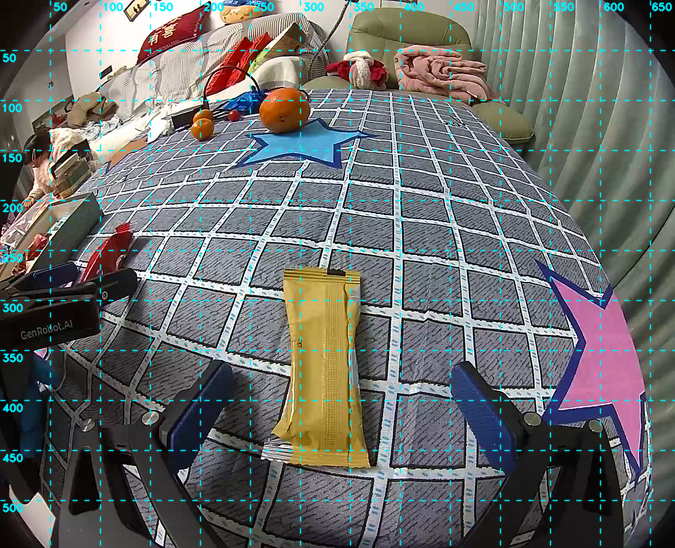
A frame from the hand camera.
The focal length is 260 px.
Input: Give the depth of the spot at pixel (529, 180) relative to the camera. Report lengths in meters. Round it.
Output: 0.23 m
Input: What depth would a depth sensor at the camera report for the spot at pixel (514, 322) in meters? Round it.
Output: 0.12 m
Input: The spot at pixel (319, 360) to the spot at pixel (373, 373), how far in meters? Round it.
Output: 0.03 m
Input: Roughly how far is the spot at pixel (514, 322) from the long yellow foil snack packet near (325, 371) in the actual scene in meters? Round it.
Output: 0.11 m
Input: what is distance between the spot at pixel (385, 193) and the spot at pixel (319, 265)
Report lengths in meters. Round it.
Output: 0.09 m
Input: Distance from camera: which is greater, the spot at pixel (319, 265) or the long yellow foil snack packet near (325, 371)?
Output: The spot at pixel (319, 265)
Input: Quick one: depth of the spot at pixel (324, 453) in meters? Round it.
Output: 0.08 m
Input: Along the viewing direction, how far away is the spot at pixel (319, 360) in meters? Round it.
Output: 0.10 m
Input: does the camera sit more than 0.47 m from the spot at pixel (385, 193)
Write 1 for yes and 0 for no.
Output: 0
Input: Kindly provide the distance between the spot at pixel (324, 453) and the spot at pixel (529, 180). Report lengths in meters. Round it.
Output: 0.34 m
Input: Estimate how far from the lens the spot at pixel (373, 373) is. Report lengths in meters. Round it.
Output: 0.11 m
